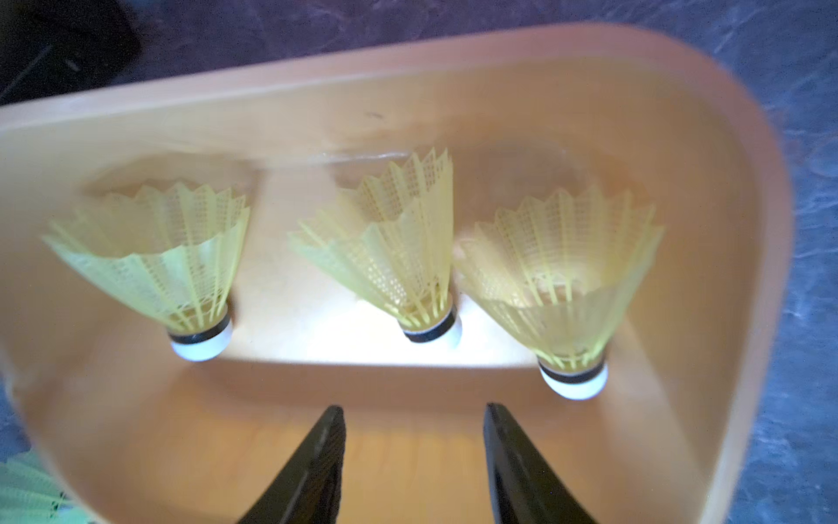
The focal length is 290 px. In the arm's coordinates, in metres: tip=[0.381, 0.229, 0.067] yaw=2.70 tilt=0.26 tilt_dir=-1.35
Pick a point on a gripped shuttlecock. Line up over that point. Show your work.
Gripped shuttlecock: at (394, 253)
Where the gripper would land: (433, 332)
Gap right in the image ≈ -0.009 m
Gap up in the image ≈ 0.050 m
Image right, in the arm's axes = (cos(yaw), sin(yaw)) = (cos(2.70), sin(2.70)) = (-0.904, 0.427)
Image up, in the arm's axes = (-sin(yaw), cos(yaw)) = (-0.427, -0.904)
Move = gap right · image right + gap up · image up = -0.009 · (-0.904, 0.427) + 0.050 · (-0.427, -0.904) = (-0.013, -0.049) m
New position = tip + move = (0.381, 0.229) + (-0.013, -0.049) = (0.368, 0.180) m
Distance to move = √((-0.013)² + (-0.049)²) = 0.051 m
Lined up to begin with (within 0.02 m)? 0.051 ≥ 0.02, so no
